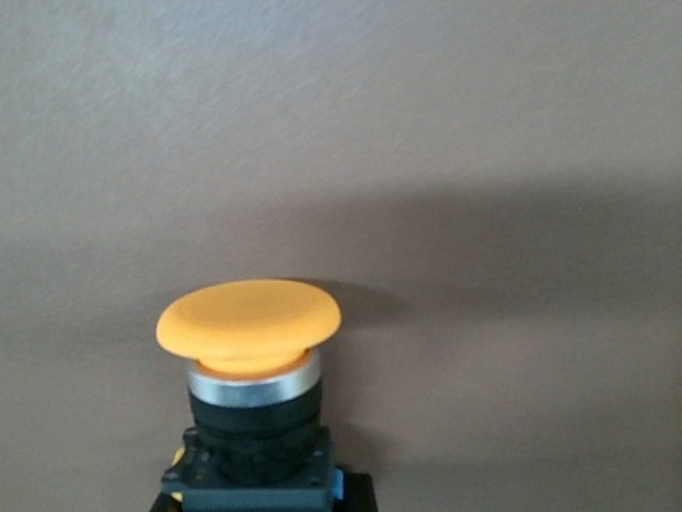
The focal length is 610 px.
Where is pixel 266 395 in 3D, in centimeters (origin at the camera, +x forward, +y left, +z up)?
(12.4, 1.6, -2.9)

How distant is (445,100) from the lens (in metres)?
0.14

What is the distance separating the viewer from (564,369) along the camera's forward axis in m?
0.15

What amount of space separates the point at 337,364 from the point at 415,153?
0.06 m

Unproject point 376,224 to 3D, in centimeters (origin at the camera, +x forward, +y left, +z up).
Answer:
(14.7, -0.8, 0.8)

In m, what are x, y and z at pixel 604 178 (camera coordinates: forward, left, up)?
(0.140, -0.060, 0.017)

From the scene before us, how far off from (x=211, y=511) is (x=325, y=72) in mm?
101

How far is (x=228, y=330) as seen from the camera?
0.404 feet

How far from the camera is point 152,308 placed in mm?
155

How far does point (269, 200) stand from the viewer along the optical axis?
0.484 ft

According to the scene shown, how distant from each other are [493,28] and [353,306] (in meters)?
0.07

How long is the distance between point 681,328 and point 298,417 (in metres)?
0.09

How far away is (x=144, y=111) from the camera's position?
14.5 cm

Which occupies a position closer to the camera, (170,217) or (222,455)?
(222,455)

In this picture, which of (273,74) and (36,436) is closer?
(273,74)

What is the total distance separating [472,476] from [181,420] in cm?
7.9

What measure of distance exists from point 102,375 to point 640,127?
0.15 metres

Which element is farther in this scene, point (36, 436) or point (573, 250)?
point (36, 436)

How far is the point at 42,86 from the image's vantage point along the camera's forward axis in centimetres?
14.5

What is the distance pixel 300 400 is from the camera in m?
0.13

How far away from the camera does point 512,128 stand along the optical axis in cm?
14.0
